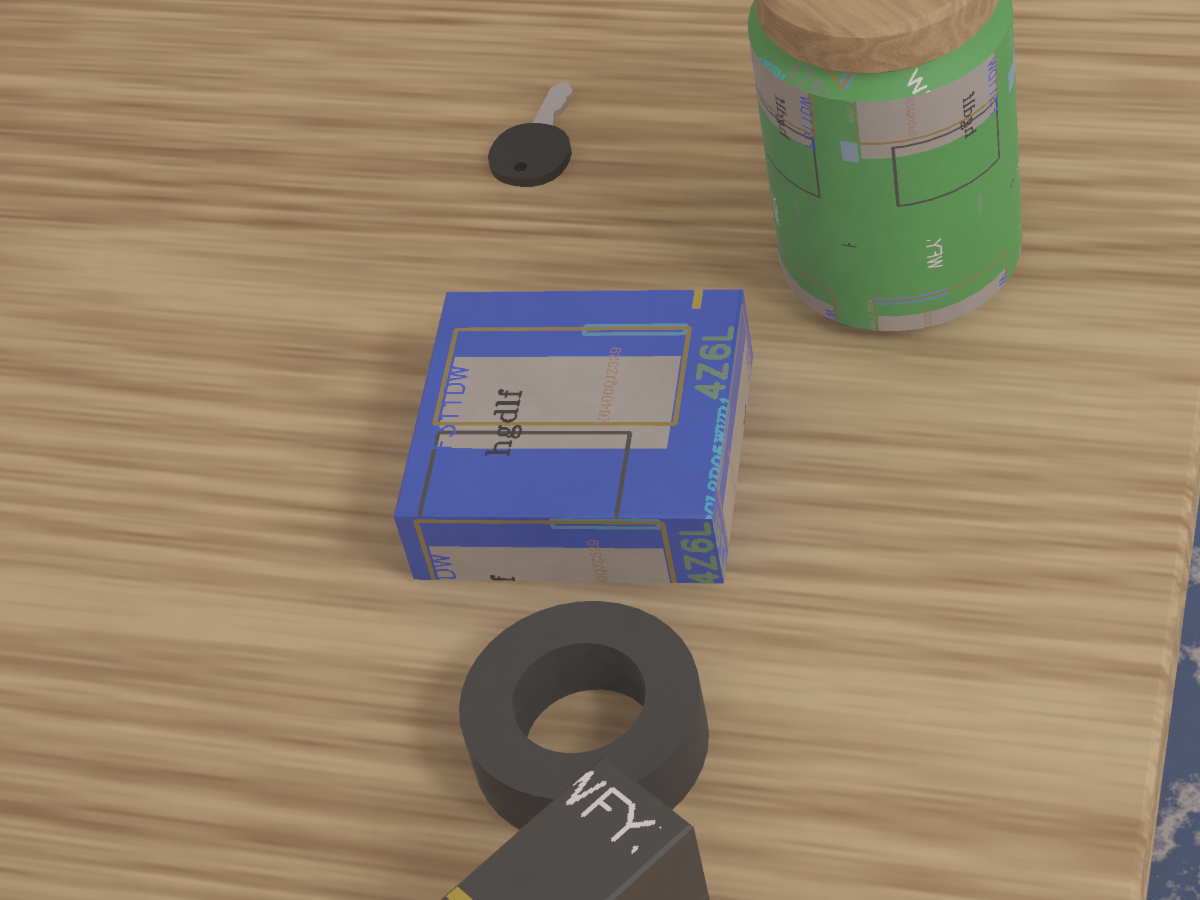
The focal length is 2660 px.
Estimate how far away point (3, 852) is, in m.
0.648
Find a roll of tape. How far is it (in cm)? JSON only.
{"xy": [569, 666], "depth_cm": 64.6}
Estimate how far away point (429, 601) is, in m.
0.680
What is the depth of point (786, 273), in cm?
72.5
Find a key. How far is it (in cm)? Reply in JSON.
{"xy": [534, 145], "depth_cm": 78.5}
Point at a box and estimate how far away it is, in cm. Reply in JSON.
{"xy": [578, 437], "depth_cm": 67.3}
